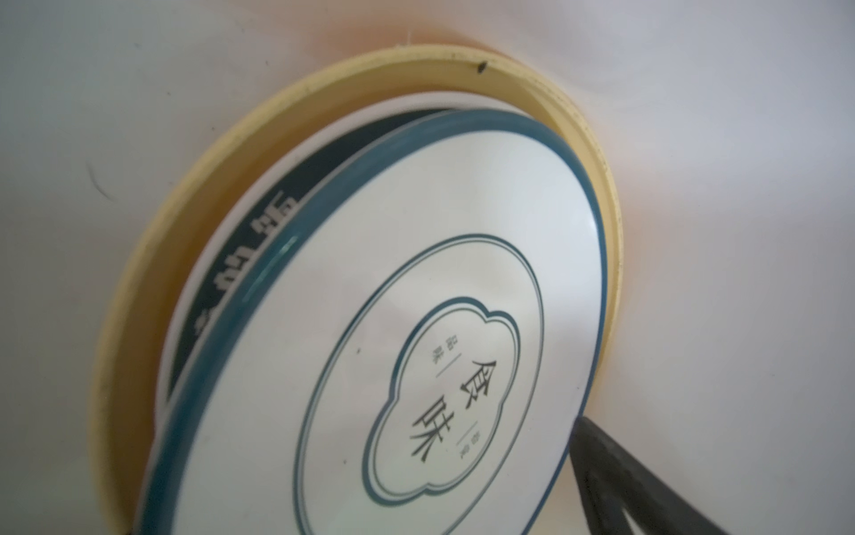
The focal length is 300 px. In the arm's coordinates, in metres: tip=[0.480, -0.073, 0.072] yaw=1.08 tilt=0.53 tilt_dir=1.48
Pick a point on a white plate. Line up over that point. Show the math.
White plate: pixel (381, 393)
Where the gripper would land: (410, 418)
Error right in the image ≈ -0.010 m
Error up in the image ≈ 0.013 m
Image right, in the arm's axes = (cos(yaw), sin(yaw)) = (cos(1.08), sin(1.08)) = (0.471, 0.882)
Image up, in the arm's axes = (-sin(yaw), cos(yaw)) = (-0.882, 0.471)
Move = error right * image right + error up * image up = -0.010 * (0.471, 0.882) + 0.013 * (-0.882, 0.471) = (-0.016, -0.003) m
Goal = tip + move = (0.480, -0.073) + (-0.016, -0.003) = (0.464, -0.076) m
Distance to move = sqrt((-0.016)^2 + (-0.003)^2) = 0.016 m
Lined up before the move (within 0.02 m)? 0.016 < 0.02, so yes
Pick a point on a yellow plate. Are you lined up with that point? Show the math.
Yellow plate: pixel (381, 75)
Where the gripper would land: (410, 418)
Error right in the image ≈ -0.005 m
Error up in the image ≈ 0.097 m
Image right, in the arm's axes = (cos(yaw), sin(yaw)) = (cos(1.08), sin(1.08)) = (0.471, 0.882)
Image up, in the arm's axes = (-sin(yaw), cos(yaw)) = (-0.882, 0.471)
Move = error right * image right + error up * image up = -0.005 * (0.471, 0.882) + 0.097 * (-0.882, 0.471) = (-0.088, 0.041) m
Goal = tip + move = (0.480, -0.073) + (-0.088, 0.041) = (0.392, -0.032) m
Distance to move = sqrt((-0.088)^2 + 0.041^2) = 0.097 m
Lined up (within 0.02 m)? 0.097 >= 0.02, so no
